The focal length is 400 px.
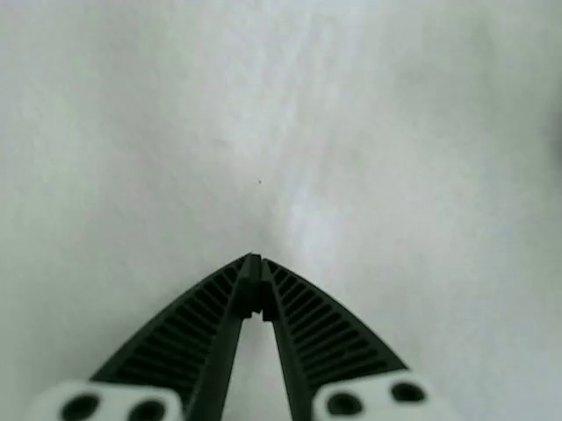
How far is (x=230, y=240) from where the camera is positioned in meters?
0.149

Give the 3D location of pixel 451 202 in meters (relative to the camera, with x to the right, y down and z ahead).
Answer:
(0.058, -0.003, 0.134)

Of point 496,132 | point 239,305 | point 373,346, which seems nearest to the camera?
point 373,346

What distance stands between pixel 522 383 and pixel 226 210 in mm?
115

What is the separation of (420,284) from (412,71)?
0.243 ft

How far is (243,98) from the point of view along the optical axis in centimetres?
15.1

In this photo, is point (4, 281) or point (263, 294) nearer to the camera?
point (263, 294)

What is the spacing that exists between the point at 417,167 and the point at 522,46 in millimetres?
53

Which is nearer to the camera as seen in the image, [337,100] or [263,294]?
[263,294]

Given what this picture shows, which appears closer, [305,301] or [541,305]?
[305,301]

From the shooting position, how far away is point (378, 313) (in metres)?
0.137

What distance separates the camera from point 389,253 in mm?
137

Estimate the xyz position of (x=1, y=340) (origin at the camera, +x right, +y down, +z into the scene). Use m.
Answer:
(-0.116, 0.054, 0.165)

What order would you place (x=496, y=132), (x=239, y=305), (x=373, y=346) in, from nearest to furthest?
(x=373, y=346) → (x=239, y=305) → (x=496, y=132)

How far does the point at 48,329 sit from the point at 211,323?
3.94 inches

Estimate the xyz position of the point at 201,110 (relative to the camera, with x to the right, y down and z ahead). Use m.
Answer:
(-0.031, -0.039, 0.154)

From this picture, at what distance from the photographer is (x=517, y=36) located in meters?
0.134

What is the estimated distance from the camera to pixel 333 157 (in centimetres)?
14.3

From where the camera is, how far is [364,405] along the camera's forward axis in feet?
0.234

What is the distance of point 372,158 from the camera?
0.140 metres

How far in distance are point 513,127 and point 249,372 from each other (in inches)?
4.88

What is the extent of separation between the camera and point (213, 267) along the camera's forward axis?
0.149 metres

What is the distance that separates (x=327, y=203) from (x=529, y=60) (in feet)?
0.270
